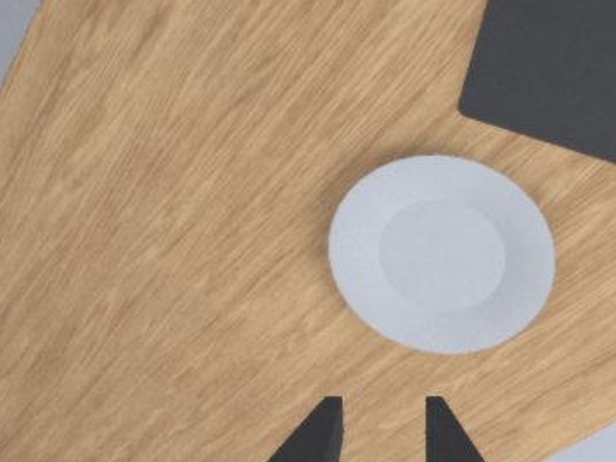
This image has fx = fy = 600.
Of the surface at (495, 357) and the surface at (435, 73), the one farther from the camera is the surface at (495, 357).
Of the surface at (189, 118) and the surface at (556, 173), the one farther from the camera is the surface at (189, 118).
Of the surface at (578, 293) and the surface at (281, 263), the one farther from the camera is the surface at (281, 263).
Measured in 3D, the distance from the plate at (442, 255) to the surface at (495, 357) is 0.145 metres.
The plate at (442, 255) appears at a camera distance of 0.603 metres.
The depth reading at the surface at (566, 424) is 0.657 metres.
